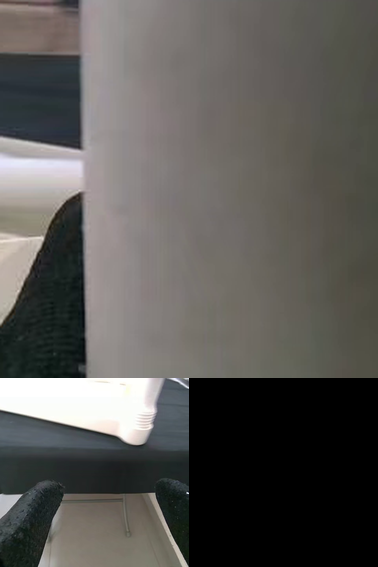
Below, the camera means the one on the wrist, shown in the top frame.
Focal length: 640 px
**For this image, determine the depth of the surface at (295,134). (Unit: cm)**
4.6 cm

**For this image, determine the depth of the surface at (254,129). (Unit: cm)**
4.7 cm

**For this image, determine the depth of the surface at (223,256). (Unit: cm)**
5.1 cm

**For this image, determine the depth of the surface at (213,253). (Unit: cm)**
5.2 cm

**For this image, determine the depth of the surface at (200,68). (Unit: cm)**
4.7 cm

**For this image, determine the depth of the surface at (152,363). (Unit: cm)**
5.9 cm

